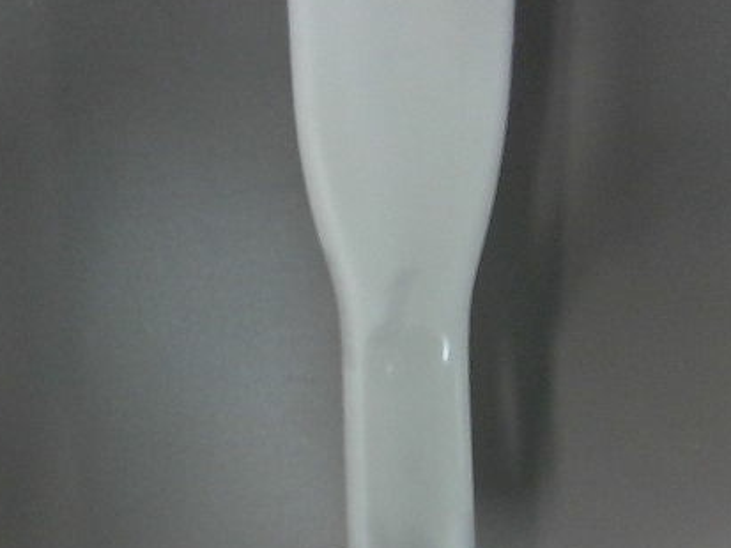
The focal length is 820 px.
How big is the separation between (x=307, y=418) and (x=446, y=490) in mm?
89

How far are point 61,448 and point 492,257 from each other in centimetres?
13.2

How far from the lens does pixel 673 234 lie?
225 mm

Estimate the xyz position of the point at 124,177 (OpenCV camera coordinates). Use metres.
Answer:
(-0.061, -0.024, 0.207)

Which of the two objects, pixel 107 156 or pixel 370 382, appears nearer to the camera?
pixel 370 382

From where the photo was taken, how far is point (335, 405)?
9.08 inches

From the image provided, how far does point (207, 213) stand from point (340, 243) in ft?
0.24

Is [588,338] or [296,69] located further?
[588,338]

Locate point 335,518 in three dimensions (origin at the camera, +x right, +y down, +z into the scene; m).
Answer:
(-0.009, 0.073, 0.242)

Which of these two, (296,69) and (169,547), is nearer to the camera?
(296,69)

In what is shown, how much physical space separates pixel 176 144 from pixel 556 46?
97mm

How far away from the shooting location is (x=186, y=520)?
23.8 cm

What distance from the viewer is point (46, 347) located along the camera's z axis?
0.716 ft

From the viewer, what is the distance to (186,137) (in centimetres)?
20.6

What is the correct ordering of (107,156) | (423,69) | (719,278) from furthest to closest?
(719,278) > (107,156) > (423,69)

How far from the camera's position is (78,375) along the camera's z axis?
22.1 centimetres

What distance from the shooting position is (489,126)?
5.87 inches

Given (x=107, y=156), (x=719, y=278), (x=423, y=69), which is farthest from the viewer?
(x=719, y=278)

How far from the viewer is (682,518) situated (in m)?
0.25

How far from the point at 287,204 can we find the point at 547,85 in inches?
2.84

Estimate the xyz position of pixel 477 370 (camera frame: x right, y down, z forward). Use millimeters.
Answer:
(32, 27, 232)

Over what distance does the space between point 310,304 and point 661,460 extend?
0.12 metres

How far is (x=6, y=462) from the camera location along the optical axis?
227 mm
